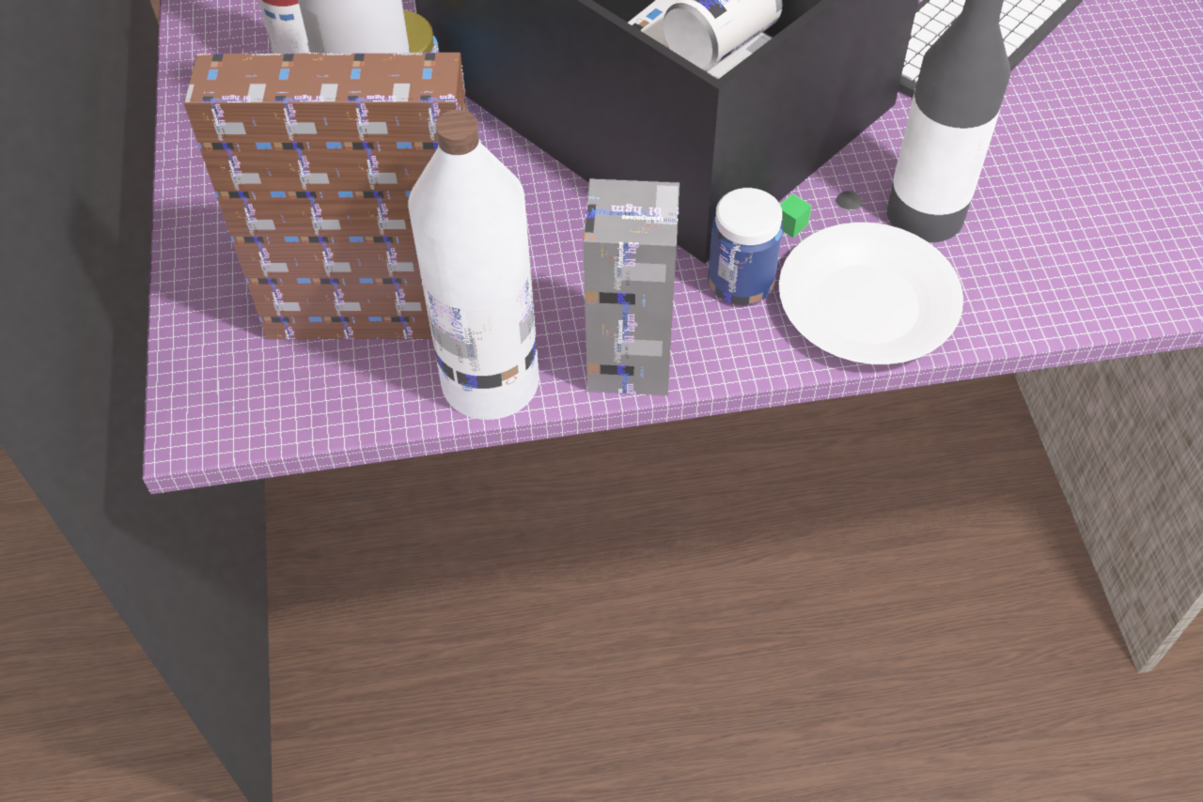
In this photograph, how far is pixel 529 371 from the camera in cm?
116.7

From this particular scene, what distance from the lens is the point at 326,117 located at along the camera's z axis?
1014 mm

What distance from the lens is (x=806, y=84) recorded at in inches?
48.23

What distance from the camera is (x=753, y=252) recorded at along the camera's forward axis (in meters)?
1.191

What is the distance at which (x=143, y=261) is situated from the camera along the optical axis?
1542mm

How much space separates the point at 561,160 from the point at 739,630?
2.923 feet

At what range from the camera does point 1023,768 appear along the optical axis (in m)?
1.869

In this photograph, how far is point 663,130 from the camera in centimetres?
119.9

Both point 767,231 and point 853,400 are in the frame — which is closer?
point 767,231

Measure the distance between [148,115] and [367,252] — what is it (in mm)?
683

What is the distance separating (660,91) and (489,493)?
107.0 centimetres

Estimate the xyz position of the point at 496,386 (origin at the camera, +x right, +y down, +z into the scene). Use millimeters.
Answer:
(-89, -12, 1150)

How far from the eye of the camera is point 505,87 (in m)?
1.353

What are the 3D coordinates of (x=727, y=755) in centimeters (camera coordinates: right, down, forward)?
(17.6, 49.5, 188.3)

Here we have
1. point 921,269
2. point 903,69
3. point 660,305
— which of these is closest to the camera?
point 660,305

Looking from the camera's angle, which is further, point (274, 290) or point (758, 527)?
point (758, 527)

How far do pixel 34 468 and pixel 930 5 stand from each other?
1.025 meters
